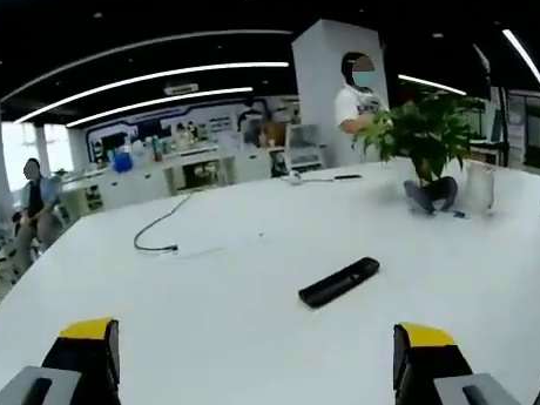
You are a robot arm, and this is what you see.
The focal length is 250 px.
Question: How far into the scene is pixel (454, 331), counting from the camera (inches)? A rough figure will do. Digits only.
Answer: 9

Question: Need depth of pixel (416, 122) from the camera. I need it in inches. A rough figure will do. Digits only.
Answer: 24

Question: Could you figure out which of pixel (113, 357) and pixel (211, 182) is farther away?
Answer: pixel (211, 182)

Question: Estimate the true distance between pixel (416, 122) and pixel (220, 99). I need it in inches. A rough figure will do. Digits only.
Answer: 171

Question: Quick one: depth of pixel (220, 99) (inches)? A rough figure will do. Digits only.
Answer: 171

